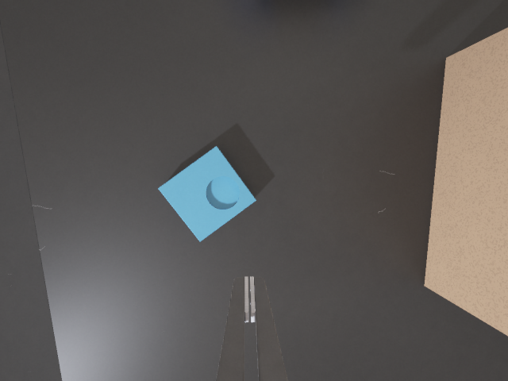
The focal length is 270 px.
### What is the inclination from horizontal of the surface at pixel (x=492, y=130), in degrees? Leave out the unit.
90

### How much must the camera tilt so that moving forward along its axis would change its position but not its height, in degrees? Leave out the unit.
82

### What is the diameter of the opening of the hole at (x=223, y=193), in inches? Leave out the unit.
1.2

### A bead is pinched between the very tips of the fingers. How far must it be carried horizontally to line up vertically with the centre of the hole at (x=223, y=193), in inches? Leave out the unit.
1.6

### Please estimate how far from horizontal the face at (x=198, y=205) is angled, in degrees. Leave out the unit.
0

